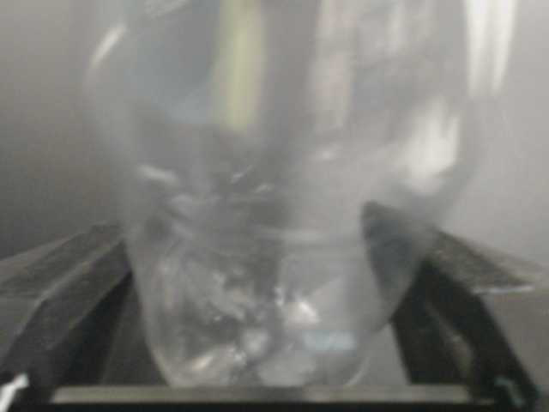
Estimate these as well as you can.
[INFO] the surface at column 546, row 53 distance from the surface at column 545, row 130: 2.1 centimetres
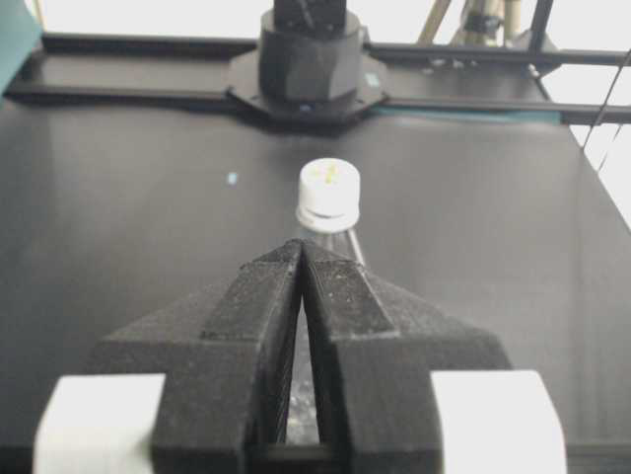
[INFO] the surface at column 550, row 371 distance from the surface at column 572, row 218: 20.3 centimetres
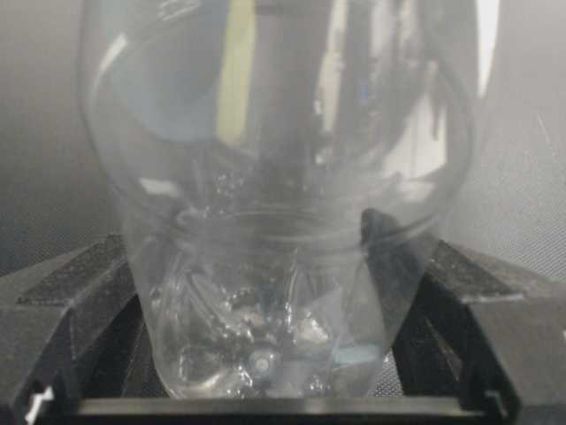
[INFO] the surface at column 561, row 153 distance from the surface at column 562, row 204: 1.2 centimetres
